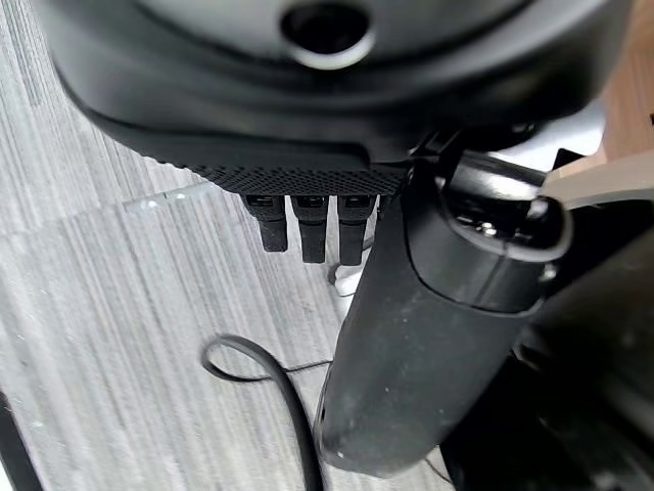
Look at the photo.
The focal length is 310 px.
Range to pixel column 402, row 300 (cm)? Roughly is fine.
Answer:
8 cm.
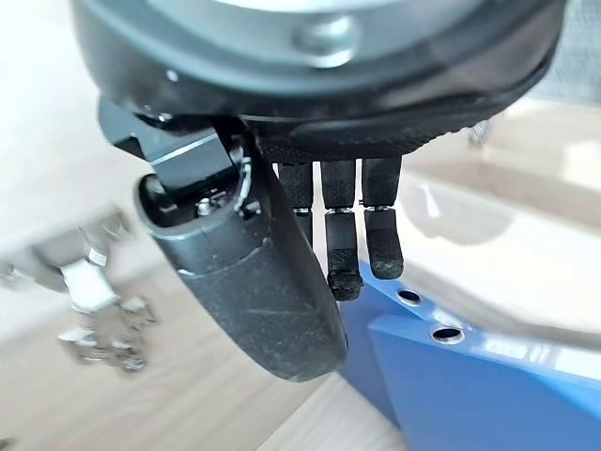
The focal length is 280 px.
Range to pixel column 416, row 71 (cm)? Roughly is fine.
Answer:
5 cm.
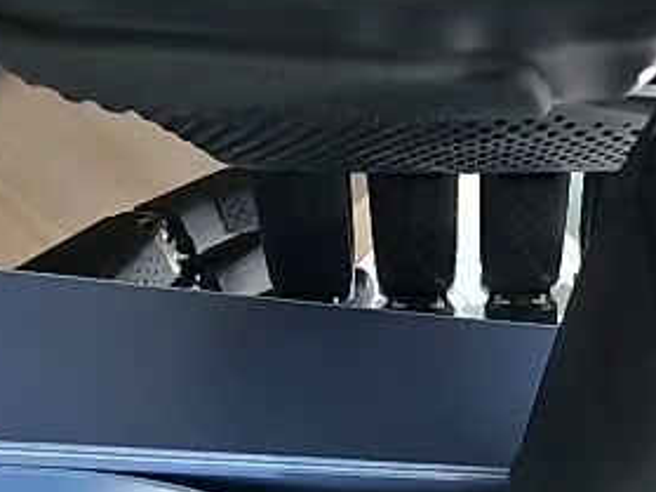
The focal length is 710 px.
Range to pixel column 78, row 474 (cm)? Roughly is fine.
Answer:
12 cm.
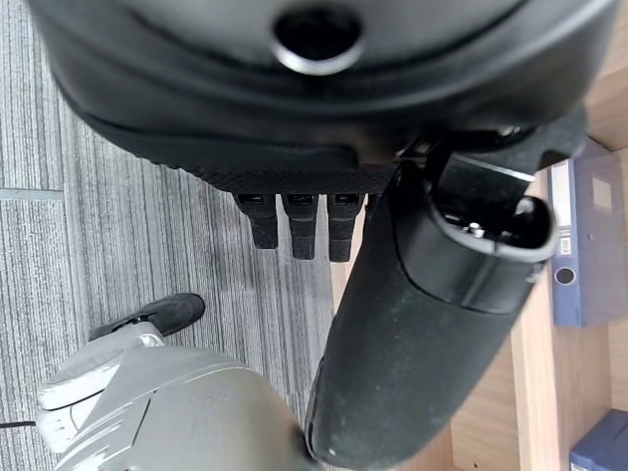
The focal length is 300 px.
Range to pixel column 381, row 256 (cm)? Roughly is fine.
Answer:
6 cm.
